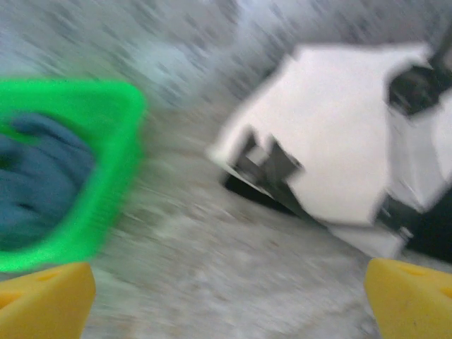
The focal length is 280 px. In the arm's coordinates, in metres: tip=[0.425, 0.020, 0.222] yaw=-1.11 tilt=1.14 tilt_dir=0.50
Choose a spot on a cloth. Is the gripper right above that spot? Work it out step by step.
Cloth: at (44, 173)
Going straight down, the gripper lands: below the image
Offset right in the image ≈ -0.276 m
Offset up in the image ≈ 0.215 m
Image right, in the arm's axes = (cos(yaw), sin(yaw)) = (cos(-1.11), sin(-1.11)) = (0.445, -0.896)
Image up, in the arm's axes = (-sin(yaw), cos(yaw)) = (0.896, 0.445)
Move = offset right · image right + offset up · image up = -0.276 · (0.445, -0.896) + 0.215 · (0.896, 0.445) = (0.070, 0.343) m
New position = tip + move = (0.425, 0.020) + (0.070, 0.343) = (0.495, 0.363) m
Length of the move = √(0.070² + 0.343²) = 0.350 m
Lined up (within 0.02 m)? 0.350 ≥ 0.02, so no
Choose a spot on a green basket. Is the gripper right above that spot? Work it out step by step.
Green basket: at (104, 111)
Going straight down, the gripper lands: below the image
Offset right in the image ≈ -0.198 m
Offset up in the image ≈ 0.303 m
Image right, in the arm's axes = (cos(yaw), sin(yaw)) = (cos(-1.11), sin(-1.11)) = (0.445, -0.896)
Image up, in the arm's axes = (-sin(yaw), cos(yaw)) = (0.896, 0.445)
Move = offset right · image right + offset up · image up = -0.198 · (0.445, -0.896) + 0.303 · (0.896, 0.445) = (0.183, 0.312) m
New position = tip + move = (0.425, 0.020) + (0.183, 0.312) = (0.608, 0.332) m
Length of the move = √(0.183² + 0.312²) = 0.362 m
Lined up (within 0.02 m)? 0.362 ≥ 0.02, so no
